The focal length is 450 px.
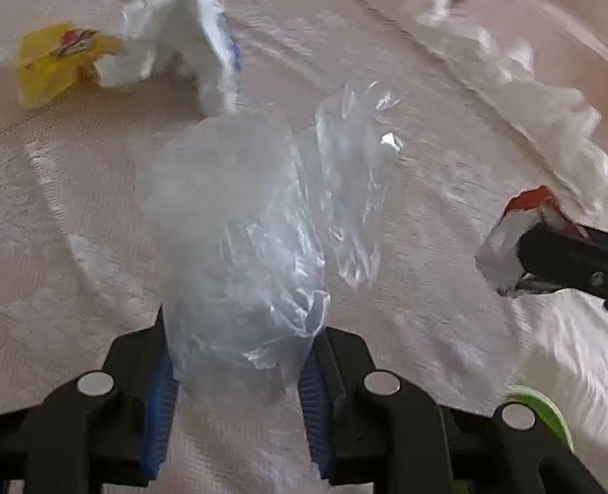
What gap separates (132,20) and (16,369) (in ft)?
0.56

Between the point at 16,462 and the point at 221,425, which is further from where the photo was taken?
the point at 221,425

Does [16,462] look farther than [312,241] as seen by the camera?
No

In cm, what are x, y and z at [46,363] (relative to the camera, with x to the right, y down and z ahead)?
(-11.0, 5.4, 17.1)

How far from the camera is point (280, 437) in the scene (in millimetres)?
188

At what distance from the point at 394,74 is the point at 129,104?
188 millimetres

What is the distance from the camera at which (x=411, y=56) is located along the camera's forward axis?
32.5cm

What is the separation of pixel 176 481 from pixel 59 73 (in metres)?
0.21

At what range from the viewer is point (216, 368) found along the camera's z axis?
10.0cm

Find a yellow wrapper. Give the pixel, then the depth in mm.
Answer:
(57, 60), 203 mm

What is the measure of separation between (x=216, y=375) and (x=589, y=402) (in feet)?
2.49

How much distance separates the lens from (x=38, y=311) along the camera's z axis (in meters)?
0.18

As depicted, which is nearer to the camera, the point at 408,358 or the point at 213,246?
the point at 213,246

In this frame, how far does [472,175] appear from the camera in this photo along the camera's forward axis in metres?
0.28

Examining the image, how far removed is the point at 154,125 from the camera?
9.39 inches

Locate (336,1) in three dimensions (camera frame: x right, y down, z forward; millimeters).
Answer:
(33, -201, 338)

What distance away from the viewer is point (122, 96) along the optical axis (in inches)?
9.51

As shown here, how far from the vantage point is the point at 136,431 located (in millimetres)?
71

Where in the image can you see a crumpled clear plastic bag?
(244, 221)
